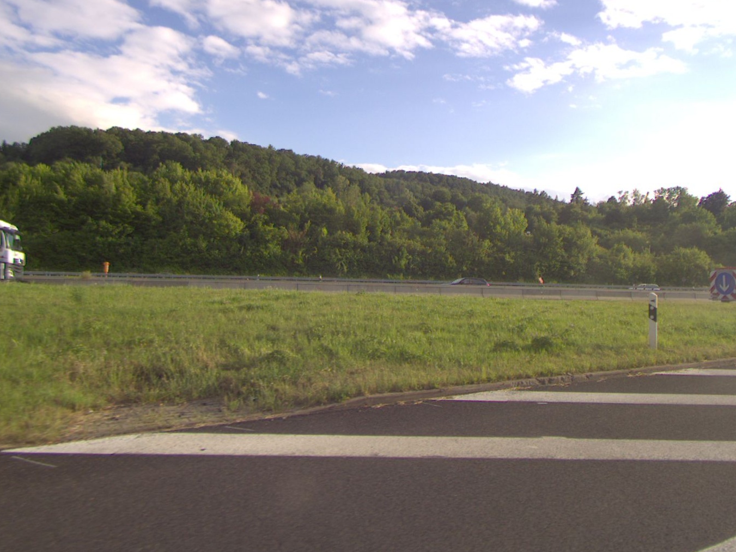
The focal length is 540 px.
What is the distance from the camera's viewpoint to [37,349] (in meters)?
7.02

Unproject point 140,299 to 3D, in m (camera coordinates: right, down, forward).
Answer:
(-4.84, 0.49, 11.37)

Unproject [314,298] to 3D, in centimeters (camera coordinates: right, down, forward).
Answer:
(-140, 55, 1382)

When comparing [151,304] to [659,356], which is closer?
[659,356]

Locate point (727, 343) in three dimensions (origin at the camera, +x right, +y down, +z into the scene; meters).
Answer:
(6.60, 1.18, 9.95)

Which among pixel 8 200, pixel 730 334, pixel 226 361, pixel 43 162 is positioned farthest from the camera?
pixel 43 162

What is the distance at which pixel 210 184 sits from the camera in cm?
7249

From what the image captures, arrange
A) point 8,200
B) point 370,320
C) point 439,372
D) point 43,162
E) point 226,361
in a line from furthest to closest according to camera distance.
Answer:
point 43,162 → point 8,200 → point 370,320 → point 226,361 → point 439,372

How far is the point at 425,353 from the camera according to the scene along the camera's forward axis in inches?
303

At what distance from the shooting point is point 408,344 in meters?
8.03

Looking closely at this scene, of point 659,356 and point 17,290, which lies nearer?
point 659,356

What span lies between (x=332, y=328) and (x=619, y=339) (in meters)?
5.12

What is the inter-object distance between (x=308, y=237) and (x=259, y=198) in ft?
29.6

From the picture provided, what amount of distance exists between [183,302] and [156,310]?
55.3 inches

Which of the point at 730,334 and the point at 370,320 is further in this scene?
the point at 730,334

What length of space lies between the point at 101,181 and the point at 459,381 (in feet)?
226

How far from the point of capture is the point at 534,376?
281 inches

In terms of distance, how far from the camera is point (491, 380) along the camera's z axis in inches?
267

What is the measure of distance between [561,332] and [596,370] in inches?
85.1

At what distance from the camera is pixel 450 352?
25.5ft

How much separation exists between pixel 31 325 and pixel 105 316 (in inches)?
47.2

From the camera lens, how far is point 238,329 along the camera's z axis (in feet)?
28.8

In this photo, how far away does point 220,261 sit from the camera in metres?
65.8
